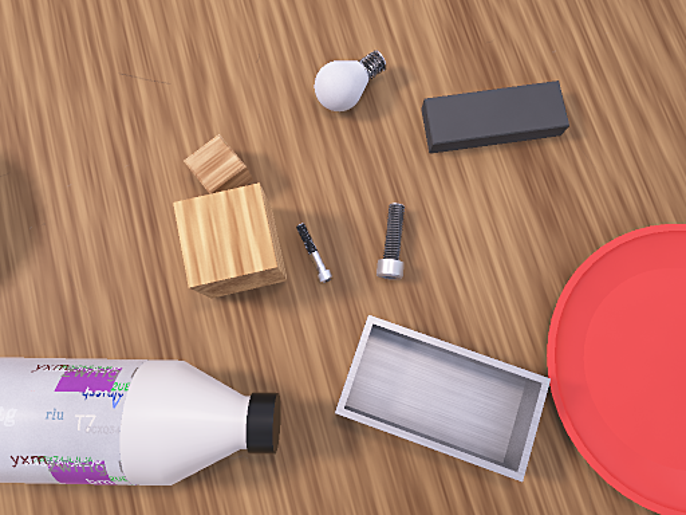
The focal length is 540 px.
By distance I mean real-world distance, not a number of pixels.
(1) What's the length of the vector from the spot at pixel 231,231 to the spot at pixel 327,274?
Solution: 6 centimeters
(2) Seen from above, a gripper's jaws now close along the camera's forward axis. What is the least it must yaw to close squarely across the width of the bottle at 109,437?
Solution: 1 degree
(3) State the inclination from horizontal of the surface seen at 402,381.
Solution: 0 degrees
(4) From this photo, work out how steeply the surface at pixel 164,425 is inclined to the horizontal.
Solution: 27 degrees
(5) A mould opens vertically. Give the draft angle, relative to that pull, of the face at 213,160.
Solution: 90 degrees
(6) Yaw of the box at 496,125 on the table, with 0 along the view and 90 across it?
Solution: 85 degrees
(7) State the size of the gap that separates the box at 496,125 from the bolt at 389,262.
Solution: 4 centimeters
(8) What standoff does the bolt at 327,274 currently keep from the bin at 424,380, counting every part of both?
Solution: 3 centimeters
